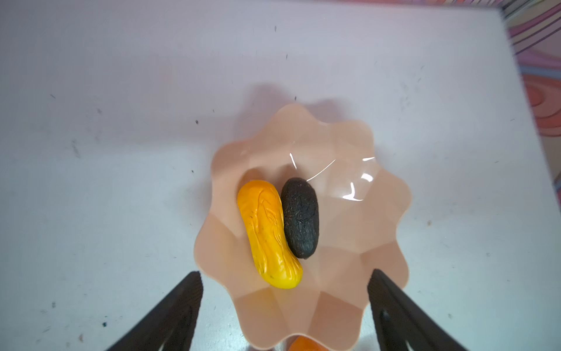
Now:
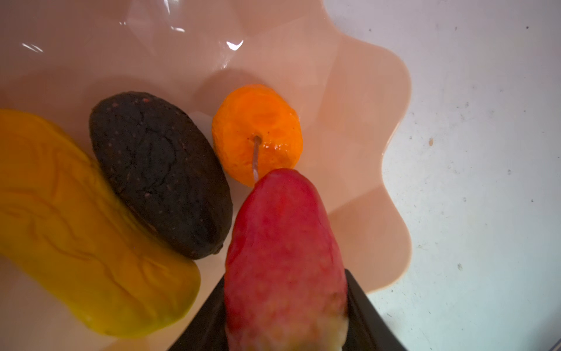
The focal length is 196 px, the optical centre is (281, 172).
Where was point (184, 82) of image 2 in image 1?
[305, 174]
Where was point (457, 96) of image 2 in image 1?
[448, 198]
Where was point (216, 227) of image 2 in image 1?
[318, 244]
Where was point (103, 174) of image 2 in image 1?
[284, 211]
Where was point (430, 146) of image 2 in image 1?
[428, 225]
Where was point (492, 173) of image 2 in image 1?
[474, 253]
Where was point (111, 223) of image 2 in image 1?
[286, 232]
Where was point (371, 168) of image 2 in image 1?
[392, 232]
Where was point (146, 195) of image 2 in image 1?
[299, 223]
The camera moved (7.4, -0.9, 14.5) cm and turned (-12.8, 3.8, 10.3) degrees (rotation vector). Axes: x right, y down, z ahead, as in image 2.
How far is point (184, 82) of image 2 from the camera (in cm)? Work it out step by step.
In image 1: (305, 174)
Lens distortion: small, but non-square pixels can throw off triangulation
Depth by eye ≈ 12.8 cm
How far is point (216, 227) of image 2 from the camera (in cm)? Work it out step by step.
In image 1: (318, 244)
Lens distortion: small
Without the rotation = (318, 244) rotated by (12.8, -3.8, -10.3) degrees = (311, 191)
Parallax in x = 311 - 216 = 95 px
Pixels from centre = 311 - 281 = 30 px
Depth = (focal length × move right - pixels from centre × move ahead) / parallax = (196 × 7.4 - 30 × 14.5) / 95 = (1450.4 - 435) / 95 = 1015.4 / 95 = 10.7 cm
